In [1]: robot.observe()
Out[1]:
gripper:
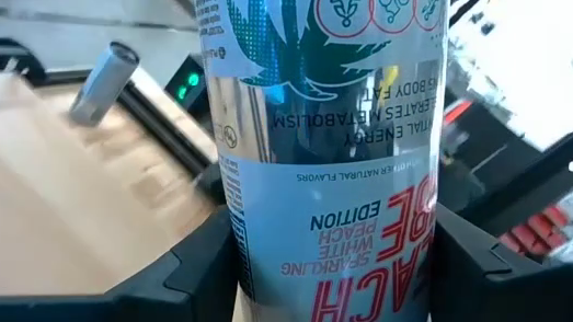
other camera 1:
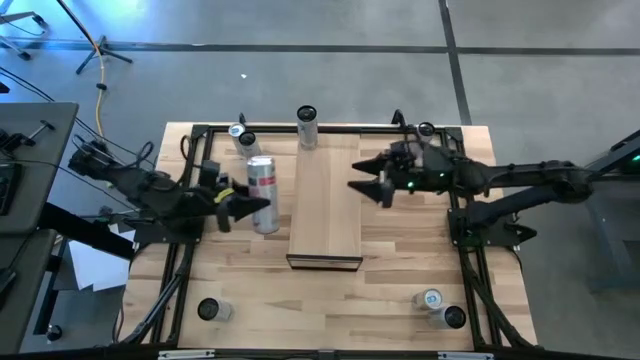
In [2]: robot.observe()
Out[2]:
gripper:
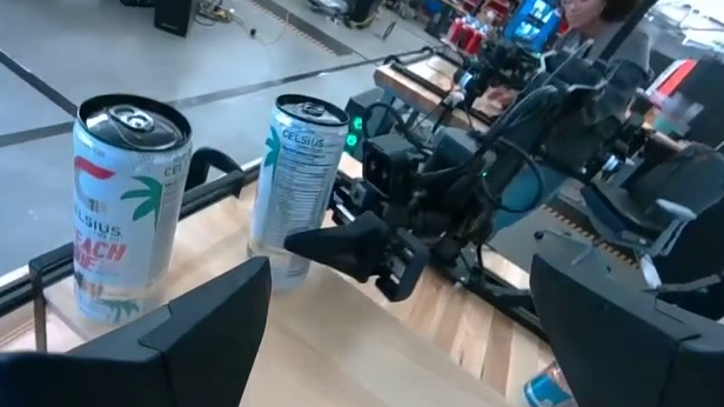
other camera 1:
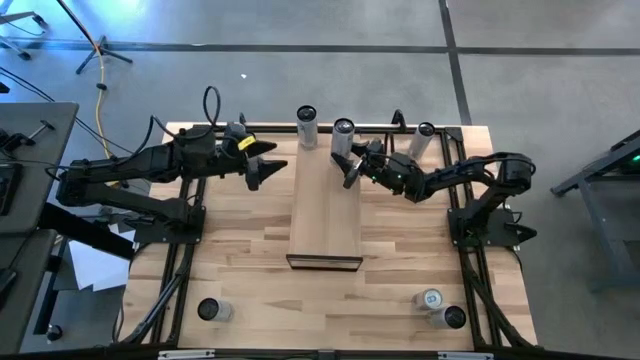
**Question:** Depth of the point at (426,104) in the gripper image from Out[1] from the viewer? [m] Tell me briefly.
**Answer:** Maybe 0.070 m.

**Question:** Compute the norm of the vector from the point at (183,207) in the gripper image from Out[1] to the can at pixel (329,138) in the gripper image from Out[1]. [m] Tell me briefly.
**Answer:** Just about 0.661 m.

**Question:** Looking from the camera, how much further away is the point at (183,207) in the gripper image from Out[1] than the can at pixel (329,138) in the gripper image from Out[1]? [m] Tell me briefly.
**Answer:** Something like 0.621 m.

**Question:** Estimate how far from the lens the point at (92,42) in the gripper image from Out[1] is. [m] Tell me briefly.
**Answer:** Maybe 2.548 m.

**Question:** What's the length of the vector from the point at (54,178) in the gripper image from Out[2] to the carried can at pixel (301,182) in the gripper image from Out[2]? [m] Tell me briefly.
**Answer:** The distance is about 1.836 m.

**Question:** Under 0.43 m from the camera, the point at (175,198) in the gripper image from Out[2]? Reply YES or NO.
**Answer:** YES

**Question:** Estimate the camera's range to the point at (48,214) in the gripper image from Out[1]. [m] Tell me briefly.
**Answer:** Estimated at 0.326 m.

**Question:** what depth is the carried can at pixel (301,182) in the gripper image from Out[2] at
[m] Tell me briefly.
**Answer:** 0.280 m from the camera.

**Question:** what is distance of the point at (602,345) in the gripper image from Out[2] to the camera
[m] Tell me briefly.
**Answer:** Somewhere near 0.077 m.

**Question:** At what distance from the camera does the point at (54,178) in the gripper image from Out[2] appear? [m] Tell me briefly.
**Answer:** Roughly 1.610 m from the viewpoint.

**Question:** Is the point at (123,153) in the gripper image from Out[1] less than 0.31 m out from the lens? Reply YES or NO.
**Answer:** NO

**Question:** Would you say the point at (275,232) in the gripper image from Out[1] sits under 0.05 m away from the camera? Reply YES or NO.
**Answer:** NO

